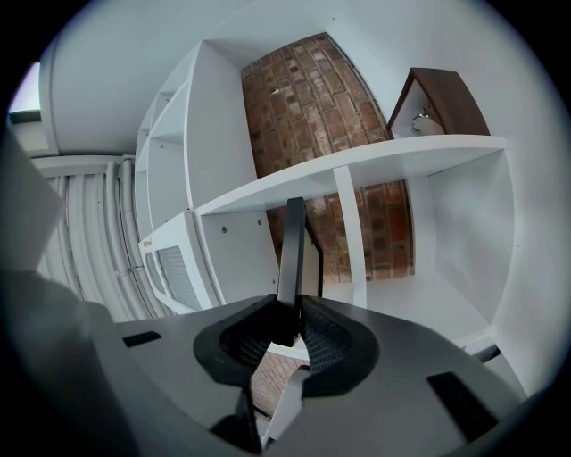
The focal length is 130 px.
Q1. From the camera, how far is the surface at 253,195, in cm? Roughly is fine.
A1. About 18 cm.

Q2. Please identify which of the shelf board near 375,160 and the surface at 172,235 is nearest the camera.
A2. The shelf board near 375,160.

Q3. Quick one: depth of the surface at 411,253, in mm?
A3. About 344 mm.

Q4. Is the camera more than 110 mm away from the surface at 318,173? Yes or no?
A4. Yes.

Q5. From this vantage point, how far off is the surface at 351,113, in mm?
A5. About 346 mm.

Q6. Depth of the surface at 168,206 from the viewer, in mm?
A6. About 417 mm.

